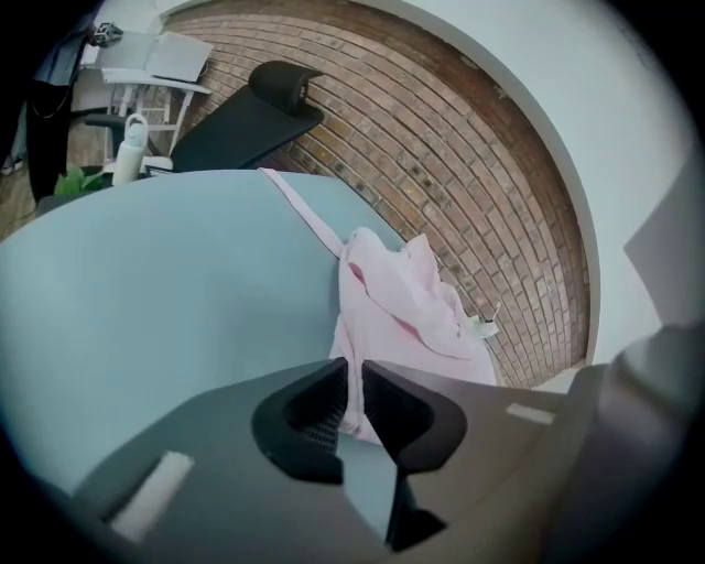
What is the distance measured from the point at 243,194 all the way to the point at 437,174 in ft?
1.95

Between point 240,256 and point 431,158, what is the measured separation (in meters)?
0.64

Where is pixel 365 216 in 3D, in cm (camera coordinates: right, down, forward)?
(4.1, -17.8, 45.0)

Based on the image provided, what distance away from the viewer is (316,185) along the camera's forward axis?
34.9 centimetres

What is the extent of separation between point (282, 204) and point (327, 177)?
33.2 cm

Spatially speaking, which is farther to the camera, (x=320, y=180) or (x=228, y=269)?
(x=320, y=180)

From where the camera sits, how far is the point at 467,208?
50.7 centimetres

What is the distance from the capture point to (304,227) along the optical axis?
0.719ft

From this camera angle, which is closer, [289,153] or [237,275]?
[237,275]

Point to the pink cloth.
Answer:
(409,297)

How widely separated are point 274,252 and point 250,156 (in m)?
0.42

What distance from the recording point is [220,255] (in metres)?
0.12

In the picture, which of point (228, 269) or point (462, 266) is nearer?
point (228, 269)

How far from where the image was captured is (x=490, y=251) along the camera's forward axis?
54.7 centimetres

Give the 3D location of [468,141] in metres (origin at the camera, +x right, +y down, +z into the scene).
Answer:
(0.401, -0.471, 0.396)

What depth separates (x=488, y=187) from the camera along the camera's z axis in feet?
1.47

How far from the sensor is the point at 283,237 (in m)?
0.18

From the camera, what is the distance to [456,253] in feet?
1.95
